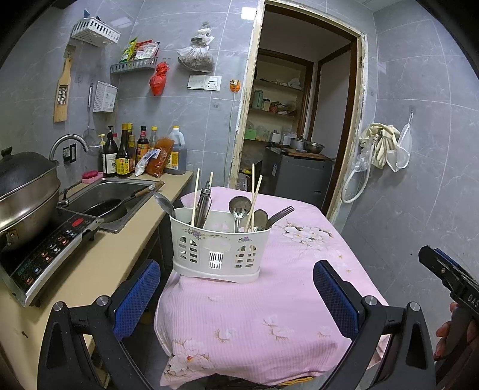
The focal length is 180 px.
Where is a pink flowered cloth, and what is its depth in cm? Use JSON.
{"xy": [268, 331], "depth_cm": 22.5}
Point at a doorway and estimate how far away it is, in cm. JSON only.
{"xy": [308, 98], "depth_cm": 183.0}
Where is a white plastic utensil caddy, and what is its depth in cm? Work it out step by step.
Location: (210, 252)
Edge pixels: (172, 239), (263, 251)
Apparent size = sqrt((263 - 172)**2 + (251 - 239)**2) = 92 px
True size ~ 17.4 cm
Depth = focal length * true size / apparent size = 180 * 17.4 / 92 = 34.0 cm
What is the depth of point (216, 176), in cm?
102.5
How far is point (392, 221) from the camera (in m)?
0.715
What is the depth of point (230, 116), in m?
0.884
